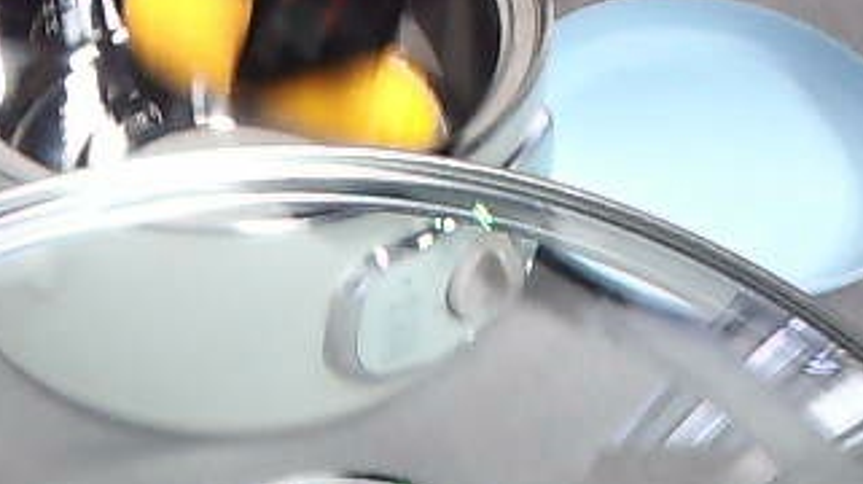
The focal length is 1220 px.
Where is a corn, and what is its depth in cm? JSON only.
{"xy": [353, 103], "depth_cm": 46.8}
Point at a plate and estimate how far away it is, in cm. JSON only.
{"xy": [729, 127], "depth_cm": 59.4}
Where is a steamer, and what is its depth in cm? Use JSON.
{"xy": [168, 326], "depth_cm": 41.7}
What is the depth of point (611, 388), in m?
0.510
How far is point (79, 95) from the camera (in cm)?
52.2
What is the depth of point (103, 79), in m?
0.528
